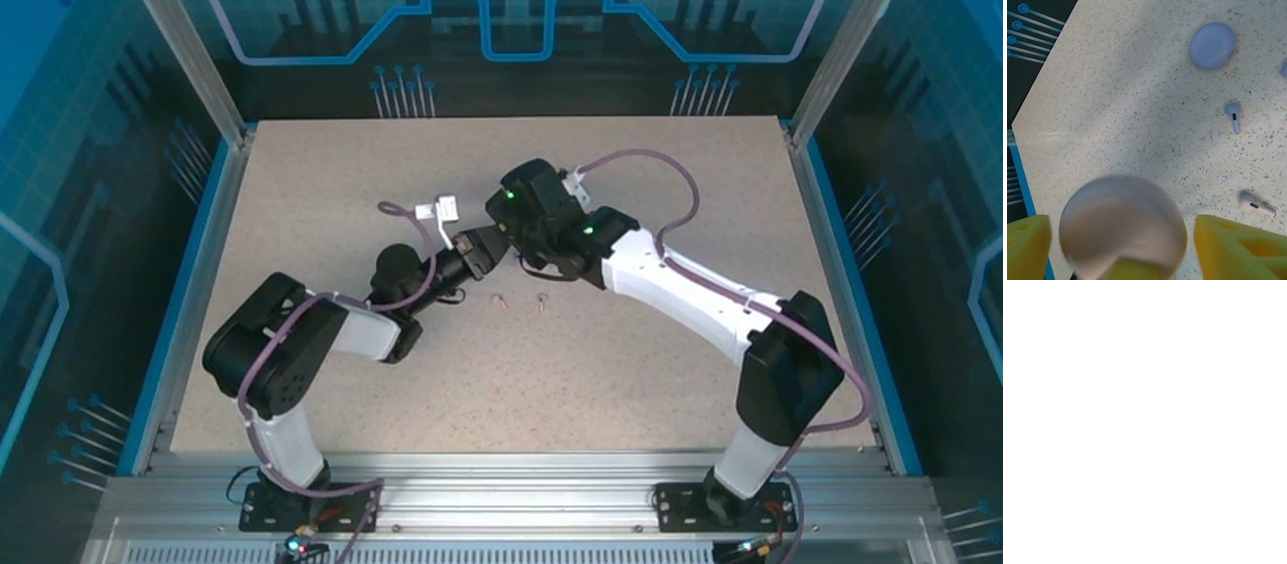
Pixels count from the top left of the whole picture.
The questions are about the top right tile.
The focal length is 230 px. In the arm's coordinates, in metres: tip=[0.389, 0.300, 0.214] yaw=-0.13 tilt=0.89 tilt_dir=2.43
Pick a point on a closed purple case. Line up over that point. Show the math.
Closed purple case: pixel (1212, 44)
Going straight down, the gripper lands at: (1122, 227)
Gap right in the picture ≈ -0.042 m (as if seen from straight overhead; perspective puts the point's pixel right of the landing spot)
Gap up in the picture ≈ 0.136 m
Picture right, in the arm's axes = (cos(yaw), sin(yaw)) = (cos(-0.13), sin(-0.13)) = (0.992, -0.130)
Picture up, in the arm's axes = (-sin(yaw), cos(yaw)) = (0.130, 0.992)
Move = gap right × picture right + gap up × picture up = -0.042 × (0.992, -0.130) + 0.136 × (0.130, 0.992) = (-0.024, 0.140) m
Target = tip + move = (0.389, 0.300) + (-0.024, 0.140) = (0.365, 0.440) m
Length of the move = √((-0.024)² + 0.140²) = 0.142 m
Lined up before the move (within 0.02 m)? 0.142 ≥ 0.02, so no
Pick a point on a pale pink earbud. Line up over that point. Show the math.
Pale pink earbud: pixel (1255, 203)
Going straight down, the gripper lands at: (1122, 227)
Gap right in the picture ≈ -0.004 m
Gap up in the picture ≈ -0.029 m (as if seen from straight overhead; perspective puts the point's pixel above the landing spot)
Picture right, in the arm's axes = (cos(yaw), sin(yaw)) = (cos(-0.13), sin(-0.13)) = (0.992, -0.130)
Picture up, in the arm's axes = (-sin(yaw), cos(yaw)) = (0.130, 0.992)
Move = gap right × picture right + gap up × picture up = -0.004 × (0.992, -0.130) + (-0.029) × (0.130, 0.992) = (-0.008, -0.028) m
Target = tip + move = (0.389, 0.300) + (-0.008, -0.028) = (0.381, 0.272) m
Length of the move = √((-0.008)² + (-0.028)²) = 0.029 m
Lined up before the move (within 0.02 m)? 0.029 ≥ 0.02, so no
